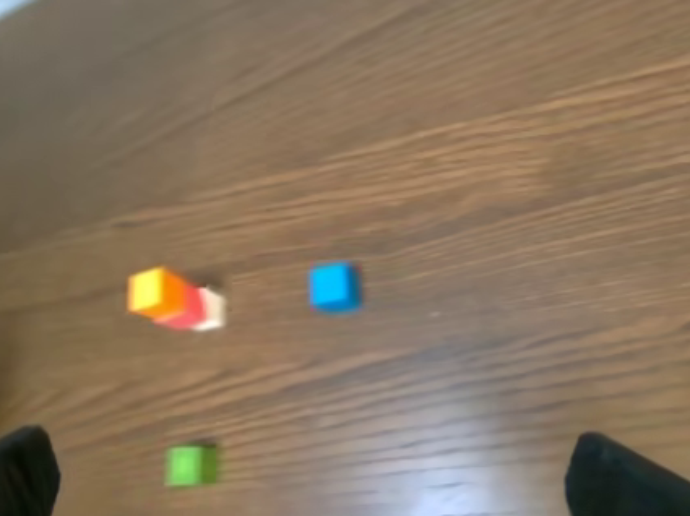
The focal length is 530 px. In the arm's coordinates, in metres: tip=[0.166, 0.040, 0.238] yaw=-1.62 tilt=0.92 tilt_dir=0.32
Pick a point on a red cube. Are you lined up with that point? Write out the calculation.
Red cube: pixel (184, 312)
Spot straight below the gripper: (492, 481)
Error right in the image: about -0.200 m
Error up in the image: about 0.113 m
Image right, in the arm's axes = (cos(yaw), sin(yaw)) = (cos(-1.62), sin(-1.62)) = (-0.049, -0.999)
Image up, in the arm's axes = (-sin(yaw), cos(yaw)) = (0.999, -0.049)
Move = error right * image right + error up * image up = -0.200 * (-0.049, -0.999) + 0.113 * (0.999, -0.049) = (0.123, 0.194) m
New position = tip + move = (0.166, 0.040) + (0.123, 0.194) = (0.289, 0.234) m
Distance to move = sqrt(0.123^2 + 0.194^2) = 0.230 m
Lined up (within 0.02 m)? 0.230 >= 0.02, so no
